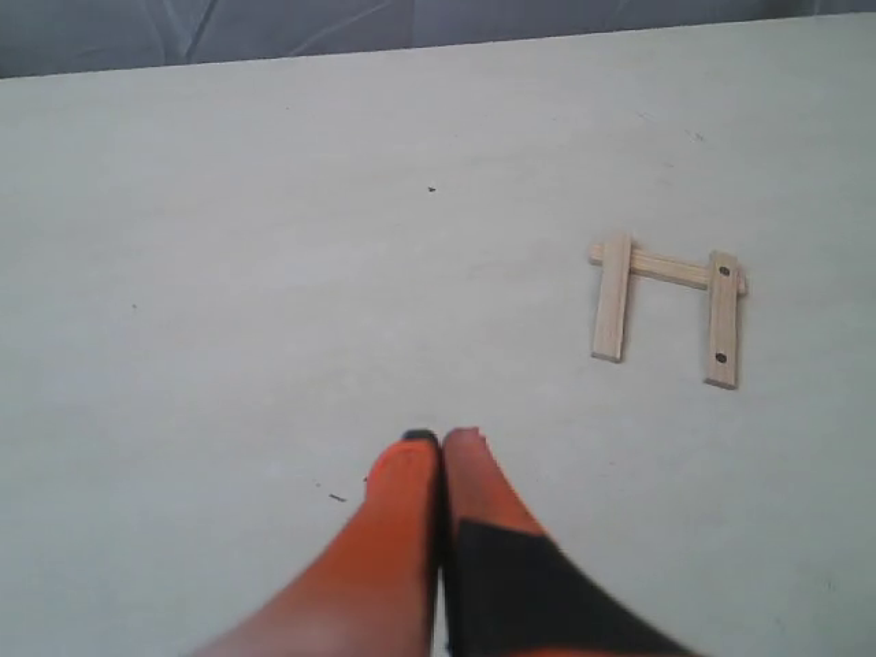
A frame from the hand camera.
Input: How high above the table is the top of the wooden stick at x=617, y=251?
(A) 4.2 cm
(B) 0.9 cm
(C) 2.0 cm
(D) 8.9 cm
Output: C
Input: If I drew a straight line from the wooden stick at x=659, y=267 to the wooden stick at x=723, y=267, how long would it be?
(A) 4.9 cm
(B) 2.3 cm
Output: A
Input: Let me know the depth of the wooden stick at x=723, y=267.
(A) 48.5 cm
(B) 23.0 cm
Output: A
